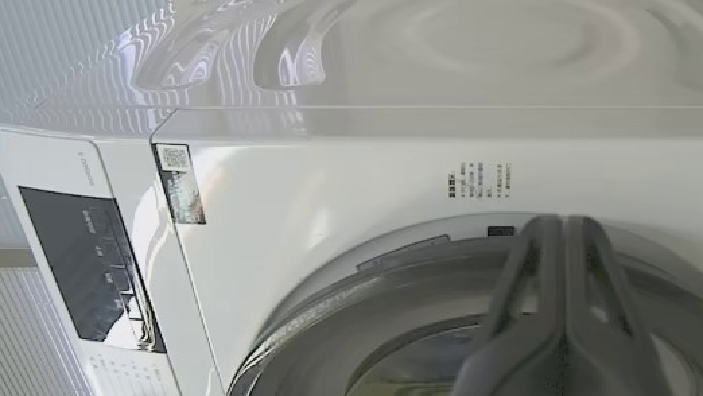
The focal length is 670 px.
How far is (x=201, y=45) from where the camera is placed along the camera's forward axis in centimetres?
63.4

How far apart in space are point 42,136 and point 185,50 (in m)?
0.15

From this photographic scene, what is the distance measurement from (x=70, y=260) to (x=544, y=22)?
0.44m

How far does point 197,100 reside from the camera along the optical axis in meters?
0.54

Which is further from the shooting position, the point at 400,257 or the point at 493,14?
the point at 493,14

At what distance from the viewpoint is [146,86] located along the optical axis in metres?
0.57

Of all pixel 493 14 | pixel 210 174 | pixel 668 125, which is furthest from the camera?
pixel 493 14

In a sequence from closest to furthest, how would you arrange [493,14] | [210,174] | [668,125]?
[668,125]
[210,174]
[493,14]

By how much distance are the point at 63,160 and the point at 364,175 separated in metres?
0.21

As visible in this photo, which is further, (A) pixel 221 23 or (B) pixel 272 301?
(A) pixel 221 23

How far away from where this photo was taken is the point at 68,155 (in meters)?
0.53

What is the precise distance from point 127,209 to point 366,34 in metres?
0.24

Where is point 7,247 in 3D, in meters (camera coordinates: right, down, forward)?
(-0.713, 0.096, 1.675)

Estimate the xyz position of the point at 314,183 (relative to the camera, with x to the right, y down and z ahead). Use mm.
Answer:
(-24, -10, 485)

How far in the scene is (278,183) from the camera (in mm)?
491

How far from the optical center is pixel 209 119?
1.674 feet

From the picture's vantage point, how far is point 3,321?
179.0cm

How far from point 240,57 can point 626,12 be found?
0.37 metres

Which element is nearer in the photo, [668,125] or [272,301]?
[668,125]

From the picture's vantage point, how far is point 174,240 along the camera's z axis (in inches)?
21.31

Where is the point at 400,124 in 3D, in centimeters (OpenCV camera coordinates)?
(3.3, -5.1, 46.8)

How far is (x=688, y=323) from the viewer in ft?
1.45

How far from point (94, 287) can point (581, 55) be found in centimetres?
42.9
